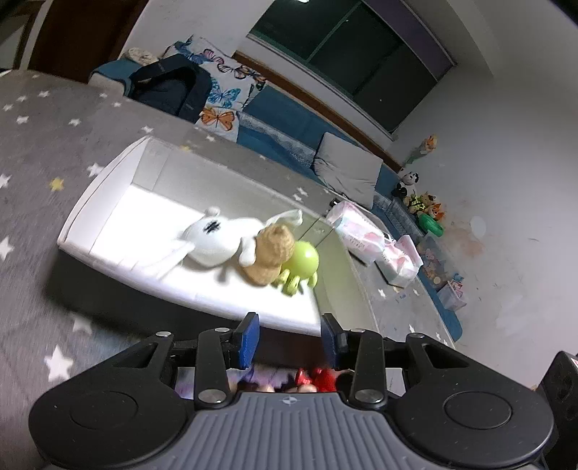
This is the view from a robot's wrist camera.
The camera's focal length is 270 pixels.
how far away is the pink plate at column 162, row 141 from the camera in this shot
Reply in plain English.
This photo doesn't show any pink plate.
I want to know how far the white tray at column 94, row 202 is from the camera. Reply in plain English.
Looks like 164 mm.
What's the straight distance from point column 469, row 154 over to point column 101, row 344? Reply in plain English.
The distance is about 2809 mm.
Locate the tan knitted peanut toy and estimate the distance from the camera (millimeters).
column 271, row 253, 275 mm
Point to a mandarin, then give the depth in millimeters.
There isn't a mandarin in this view.
